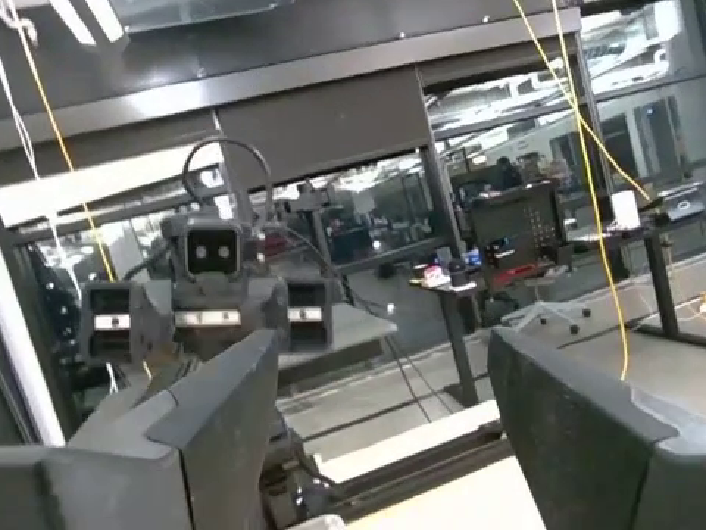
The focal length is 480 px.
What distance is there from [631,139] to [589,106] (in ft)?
2.12

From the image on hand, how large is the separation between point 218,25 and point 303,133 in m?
0.97

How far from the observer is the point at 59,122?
3.22 meters

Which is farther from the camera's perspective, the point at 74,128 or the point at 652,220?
the point at 74,128

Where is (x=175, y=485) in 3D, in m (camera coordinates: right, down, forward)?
(-0.021, 0.026, 0.056)

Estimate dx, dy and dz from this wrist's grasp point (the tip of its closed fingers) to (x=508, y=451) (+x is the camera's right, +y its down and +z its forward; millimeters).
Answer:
(221, 258, 599)

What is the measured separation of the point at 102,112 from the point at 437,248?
2689 mm

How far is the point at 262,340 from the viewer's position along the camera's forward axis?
9.8 centimetres

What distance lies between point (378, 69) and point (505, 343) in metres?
3.85

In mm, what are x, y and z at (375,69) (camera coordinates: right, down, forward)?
(173, -1486, 3626)

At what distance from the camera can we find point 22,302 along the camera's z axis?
3.23 metres

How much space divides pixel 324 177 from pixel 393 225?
675 mm

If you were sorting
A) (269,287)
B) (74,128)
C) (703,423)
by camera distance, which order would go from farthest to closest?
(74,128) → (269,287) → (703,423)

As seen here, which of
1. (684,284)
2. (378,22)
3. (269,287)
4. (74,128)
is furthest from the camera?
(684,284)

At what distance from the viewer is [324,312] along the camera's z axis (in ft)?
1.32

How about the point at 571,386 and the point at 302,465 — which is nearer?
the point at 571,386

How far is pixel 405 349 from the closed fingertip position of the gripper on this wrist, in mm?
3930

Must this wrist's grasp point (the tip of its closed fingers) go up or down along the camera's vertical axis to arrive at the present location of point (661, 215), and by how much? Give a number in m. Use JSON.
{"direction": "up", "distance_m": 0.306}

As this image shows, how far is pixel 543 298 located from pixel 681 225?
5.347 ft

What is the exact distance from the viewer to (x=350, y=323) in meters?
1.22

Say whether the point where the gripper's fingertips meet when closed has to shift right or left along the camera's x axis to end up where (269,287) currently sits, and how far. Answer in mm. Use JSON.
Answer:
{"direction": "left", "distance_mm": 76}

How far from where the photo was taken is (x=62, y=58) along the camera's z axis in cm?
322.1

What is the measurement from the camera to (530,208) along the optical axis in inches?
97.41

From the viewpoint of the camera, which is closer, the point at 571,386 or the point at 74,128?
the point at 571,386

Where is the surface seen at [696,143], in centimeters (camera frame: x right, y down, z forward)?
(333.2, -117.8, 463.2)

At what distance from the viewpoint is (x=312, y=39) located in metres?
3.54

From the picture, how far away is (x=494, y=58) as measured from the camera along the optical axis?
3.87 metres
